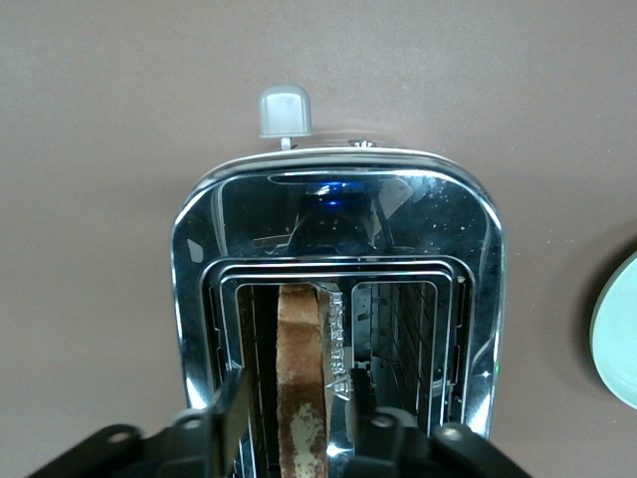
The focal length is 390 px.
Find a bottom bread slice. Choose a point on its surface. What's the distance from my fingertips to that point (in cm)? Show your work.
Where the fingertips would meet: pixel (297, 389), depth ≈ 16.4 cm
Bottom bread slice: pixel (300, 328), depth ≈ 15.7 cm
Ahead = object depth - fingertip depth = 15.7 - 16.4 = -0.7 cm
Right of the fingertips ≈ 0.2 cm
Down from the fingertips ≈ -2.8 cm
Total distance = √(ahead² + right² + down²) = √((-0.7)² + 0.2² + (-2.8)²) = 2.9 cm
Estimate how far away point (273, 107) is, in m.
0.19
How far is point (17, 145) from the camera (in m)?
0.34
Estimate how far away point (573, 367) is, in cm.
38.0
